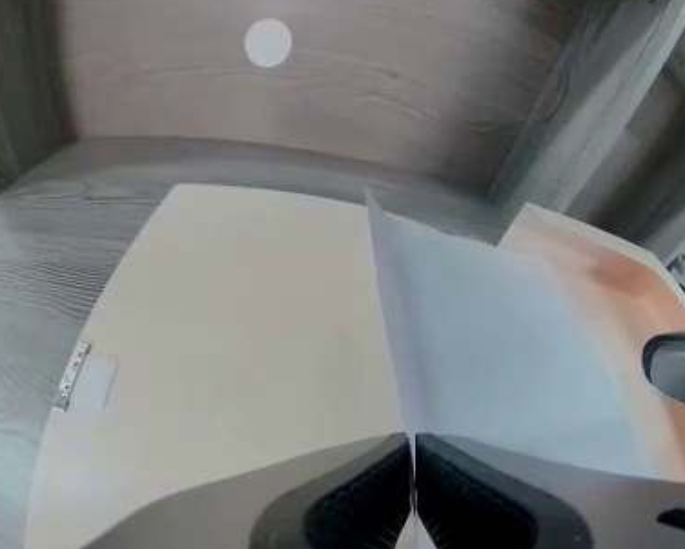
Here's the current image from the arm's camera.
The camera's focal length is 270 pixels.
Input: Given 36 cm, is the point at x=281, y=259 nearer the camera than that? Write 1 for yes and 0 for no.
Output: 1
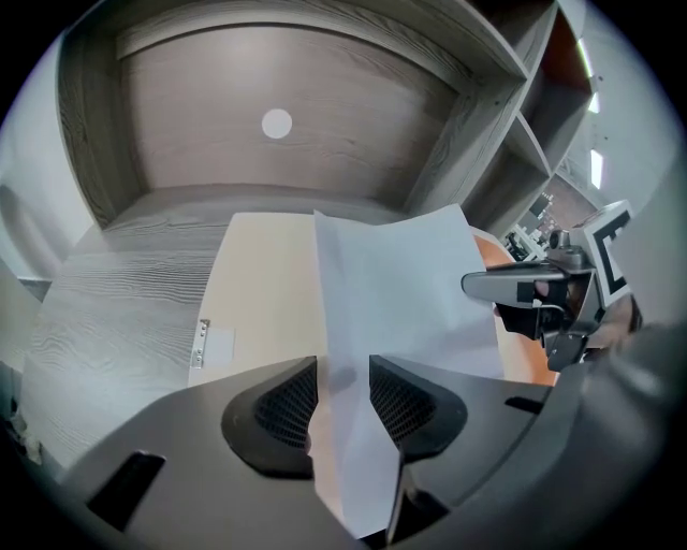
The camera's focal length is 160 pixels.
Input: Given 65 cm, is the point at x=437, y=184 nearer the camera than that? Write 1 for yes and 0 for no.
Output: 1
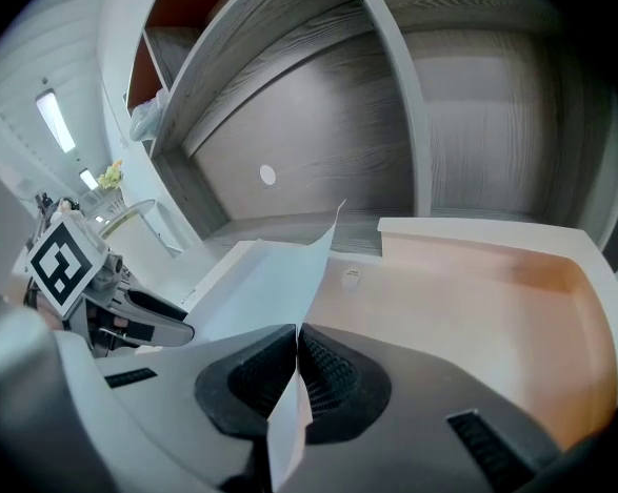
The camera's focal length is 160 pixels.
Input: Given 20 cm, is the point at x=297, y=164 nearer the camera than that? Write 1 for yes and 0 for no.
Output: 0
